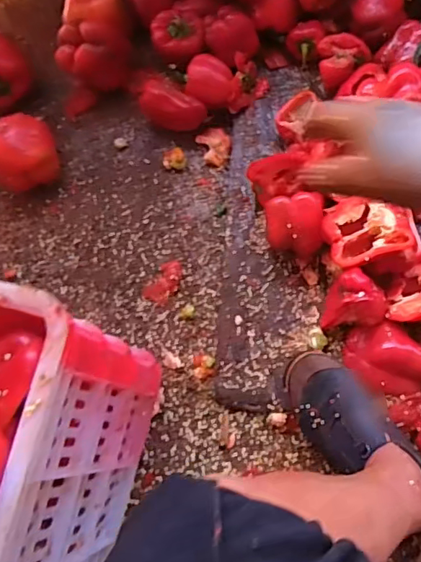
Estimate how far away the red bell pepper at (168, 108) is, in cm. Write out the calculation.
Endpoints: (139, 87), (198, 128)
Real size ≈ 10.7 cm
Apparent size = √((198 − 139)² + (128 − 87)²) = 72 px
Focal length ≈ 530 px
Depth = focal length × real size ÷ apparent size = 530 × 10.7 ÷ 72 = 78.8 cm
